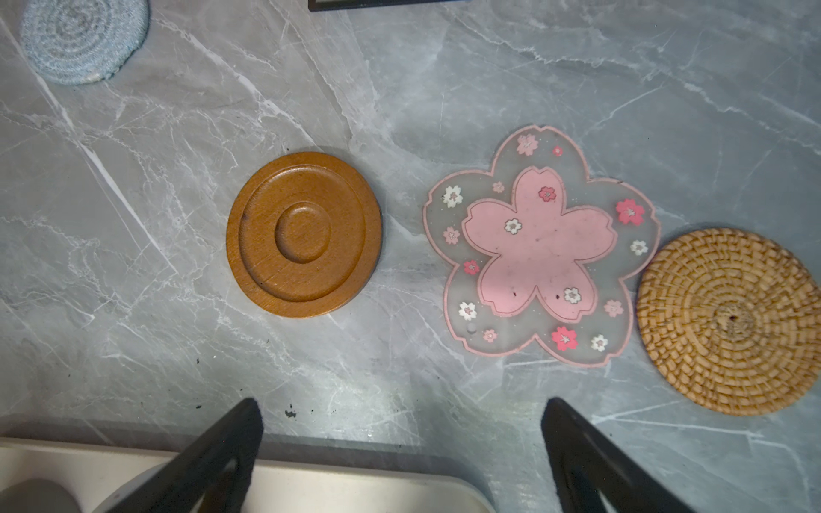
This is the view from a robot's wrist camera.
Operator: What would you say the width of the brown ringed disc located at x=304, y=234 is? A rough figure will do.
Robot: 11 cm.
Operator: I want to know how far the grey-blue knitted round located at x=84, y=37 is from the camera. A rough figure will do.
Robot: 24 cm.
Operator: Please report the distance between the lens and the tan rattan round located at x=727, y=321. A rough figure will do.
Robot: 18 cm.
